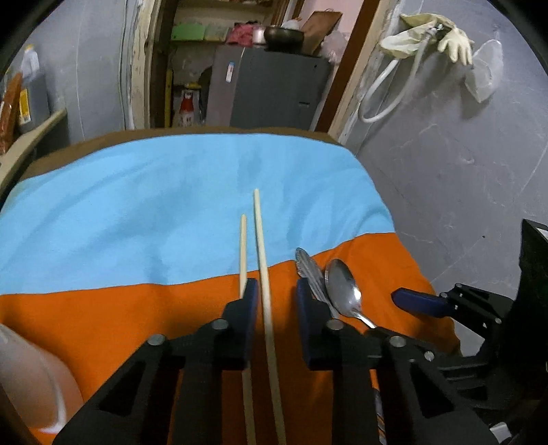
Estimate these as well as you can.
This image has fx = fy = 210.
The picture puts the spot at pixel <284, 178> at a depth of 20.1cm.
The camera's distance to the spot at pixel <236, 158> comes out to 19.3cm.
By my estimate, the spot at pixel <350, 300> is 14.2cm from the camera.
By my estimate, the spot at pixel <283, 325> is 12.4cm from the camera.
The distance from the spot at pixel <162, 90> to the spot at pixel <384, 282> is 149.7cm.
